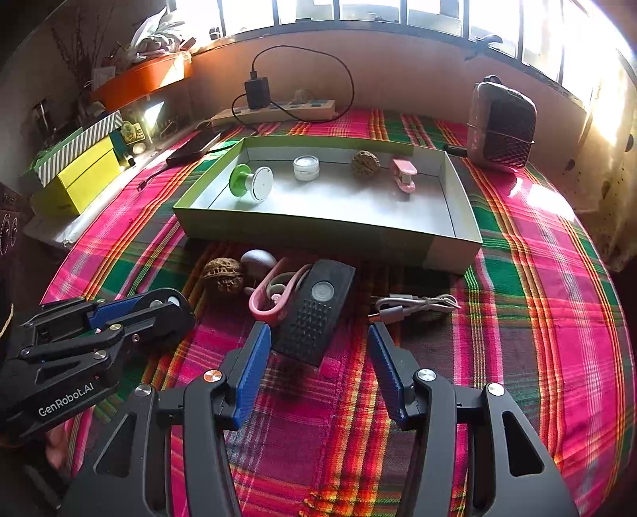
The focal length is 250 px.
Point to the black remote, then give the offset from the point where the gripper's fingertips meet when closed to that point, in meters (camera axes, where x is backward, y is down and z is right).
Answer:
[316,313], offset (0.001, -0.011, -0.001)

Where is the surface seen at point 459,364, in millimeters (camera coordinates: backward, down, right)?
(-122, 60, 87)

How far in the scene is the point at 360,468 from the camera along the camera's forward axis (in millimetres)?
91

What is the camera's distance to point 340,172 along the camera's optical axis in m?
0.25

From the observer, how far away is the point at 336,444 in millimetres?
102

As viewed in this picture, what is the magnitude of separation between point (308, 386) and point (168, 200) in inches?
10.49

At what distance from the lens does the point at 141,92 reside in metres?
0.31

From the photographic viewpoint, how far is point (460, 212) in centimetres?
17.9

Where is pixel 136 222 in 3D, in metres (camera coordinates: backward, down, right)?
(-0.235, -0.053, -0.218)

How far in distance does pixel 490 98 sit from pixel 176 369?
430 millimetres

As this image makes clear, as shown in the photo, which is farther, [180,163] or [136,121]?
[136,121]

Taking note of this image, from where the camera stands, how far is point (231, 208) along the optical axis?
0.23 m

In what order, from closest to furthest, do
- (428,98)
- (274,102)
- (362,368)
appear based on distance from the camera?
(362,368) → (428,98) → (274,102)

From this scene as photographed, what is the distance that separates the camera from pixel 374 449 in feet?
0.32

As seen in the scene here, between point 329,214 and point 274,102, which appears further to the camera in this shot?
point 274,102

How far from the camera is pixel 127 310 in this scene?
0.418 ft

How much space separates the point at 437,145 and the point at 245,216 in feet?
1.08
